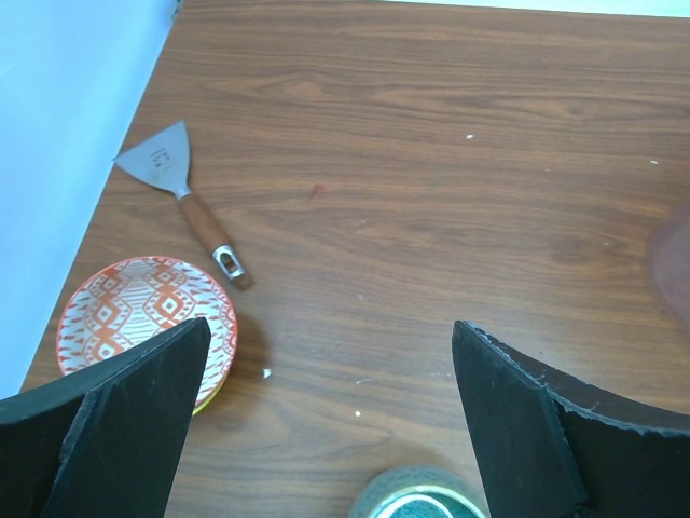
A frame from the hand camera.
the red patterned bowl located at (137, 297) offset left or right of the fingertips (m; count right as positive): -0.162
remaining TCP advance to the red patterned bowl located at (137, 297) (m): 0.122
